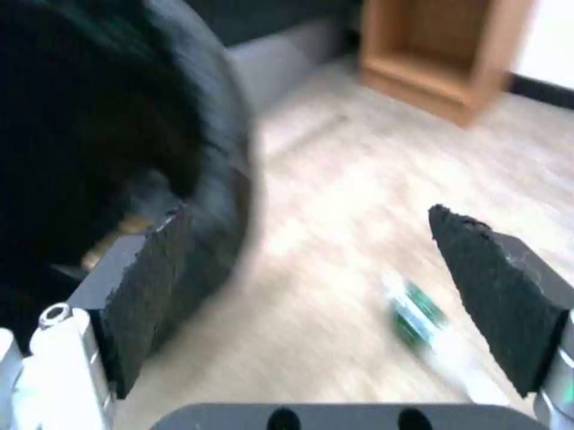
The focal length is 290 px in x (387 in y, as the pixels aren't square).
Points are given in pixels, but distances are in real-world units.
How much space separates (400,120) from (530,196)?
0.359 metres

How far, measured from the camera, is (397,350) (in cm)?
43.0

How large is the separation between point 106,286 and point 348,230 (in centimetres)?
54.2

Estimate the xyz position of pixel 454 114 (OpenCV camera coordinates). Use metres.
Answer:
(0.505, -0.232, 0.876)

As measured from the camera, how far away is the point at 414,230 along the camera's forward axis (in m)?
0.586

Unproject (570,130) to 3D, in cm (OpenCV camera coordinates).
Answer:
(80.1, -18.3, 82.0)

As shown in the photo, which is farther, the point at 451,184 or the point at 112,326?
the point at 451,184

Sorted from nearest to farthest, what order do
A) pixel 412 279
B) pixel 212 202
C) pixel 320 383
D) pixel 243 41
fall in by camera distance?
pixel 212 202 < pixel 320 383 < pixel 412 279 < pixel 243 41

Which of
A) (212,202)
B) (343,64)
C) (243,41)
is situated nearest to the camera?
(212,202)

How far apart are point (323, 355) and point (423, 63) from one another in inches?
34.60

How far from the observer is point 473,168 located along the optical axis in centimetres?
71.6

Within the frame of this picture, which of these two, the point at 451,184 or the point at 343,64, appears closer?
the point at 451,184

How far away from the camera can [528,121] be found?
0.861 m

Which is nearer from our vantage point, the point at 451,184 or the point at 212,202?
the point at 212,202

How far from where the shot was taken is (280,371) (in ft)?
1.361

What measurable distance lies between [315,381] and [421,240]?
31.1 cm

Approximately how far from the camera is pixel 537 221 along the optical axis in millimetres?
594

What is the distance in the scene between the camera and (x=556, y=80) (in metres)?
0.922

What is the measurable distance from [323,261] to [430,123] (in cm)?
55.4

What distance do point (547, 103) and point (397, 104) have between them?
479 millimetres

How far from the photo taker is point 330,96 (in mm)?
992

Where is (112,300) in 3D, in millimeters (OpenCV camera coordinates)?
(-43, 16, 71)

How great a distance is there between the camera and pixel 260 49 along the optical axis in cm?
97.8
